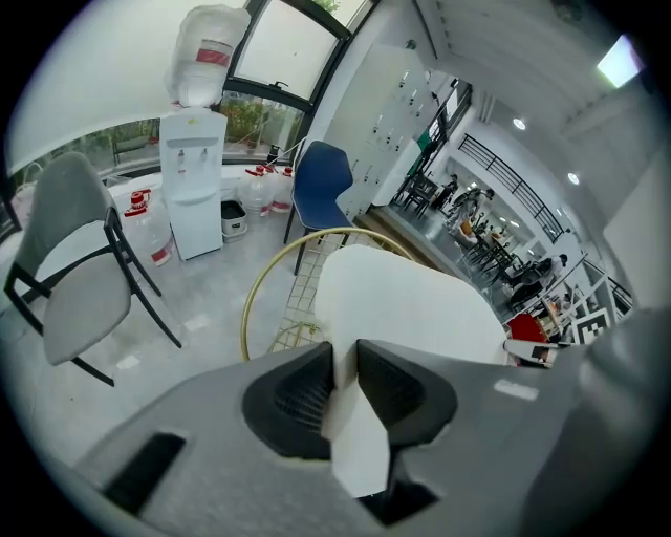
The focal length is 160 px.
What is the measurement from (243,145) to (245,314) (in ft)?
5.17

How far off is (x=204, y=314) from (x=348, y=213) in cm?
168.8

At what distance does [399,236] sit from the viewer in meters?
2.10

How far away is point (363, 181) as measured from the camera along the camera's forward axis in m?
1.53

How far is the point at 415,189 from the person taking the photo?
8.824 feet

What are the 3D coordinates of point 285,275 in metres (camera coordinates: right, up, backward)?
(-0.377, -0.051, -1.073)

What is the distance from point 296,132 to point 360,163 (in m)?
0.80

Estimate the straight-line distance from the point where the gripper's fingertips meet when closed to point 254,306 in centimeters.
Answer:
89.3

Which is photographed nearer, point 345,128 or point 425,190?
point 345,128

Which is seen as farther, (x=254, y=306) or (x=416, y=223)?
(x=416, y=223)

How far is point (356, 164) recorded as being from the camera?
125.0 cm

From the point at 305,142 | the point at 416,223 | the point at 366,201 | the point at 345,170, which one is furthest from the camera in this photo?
the point at 416,223

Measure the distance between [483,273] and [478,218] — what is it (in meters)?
2.10

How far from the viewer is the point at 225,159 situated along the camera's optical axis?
3.324ft

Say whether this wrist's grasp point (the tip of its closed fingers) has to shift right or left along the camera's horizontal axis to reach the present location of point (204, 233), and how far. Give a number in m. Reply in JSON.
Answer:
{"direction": "left", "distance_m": 0.814}

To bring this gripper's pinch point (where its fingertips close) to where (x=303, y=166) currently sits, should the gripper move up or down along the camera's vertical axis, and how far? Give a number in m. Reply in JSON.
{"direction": "up", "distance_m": 0.699}

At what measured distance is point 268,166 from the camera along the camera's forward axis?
1.08 metres

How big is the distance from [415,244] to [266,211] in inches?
73.44

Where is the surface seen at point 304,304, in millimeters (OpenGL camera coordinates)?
(-227, -238, -998)

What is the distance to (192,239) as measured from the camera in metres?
0.72

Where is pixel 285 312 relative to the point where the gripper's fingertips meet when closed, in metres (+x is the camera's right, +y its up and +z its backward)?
(-0.330, -0.209, -0.790)

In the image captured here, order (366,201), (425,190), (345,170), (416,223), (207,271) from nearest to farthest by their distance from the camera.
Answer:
1. (207,271)
2. (345,170)
3. (366,201)
4. (416,223)
5. (425,190)

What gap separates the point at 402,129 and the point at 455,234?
3385 mm

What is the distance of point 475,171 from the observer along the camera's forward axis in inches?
166.21

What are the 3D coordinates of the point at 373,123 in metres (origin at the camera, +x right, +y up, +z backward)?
(0.266, 1.137, -0.972)

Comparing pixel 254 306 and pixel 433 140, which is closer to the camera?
pixel 254 306

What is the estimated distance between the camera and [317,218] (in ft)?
3.11
